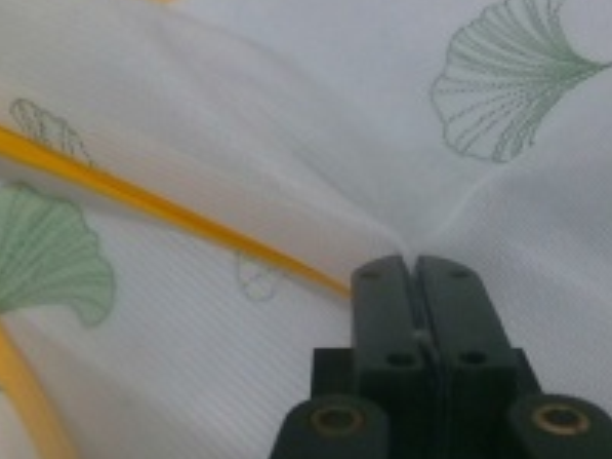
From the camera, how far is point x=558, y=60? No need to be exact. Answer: 142 millimetres
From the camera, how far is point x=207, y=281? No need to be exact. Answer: 117 millimetres
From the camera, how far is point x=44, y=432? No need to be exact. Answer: 106 millimetres
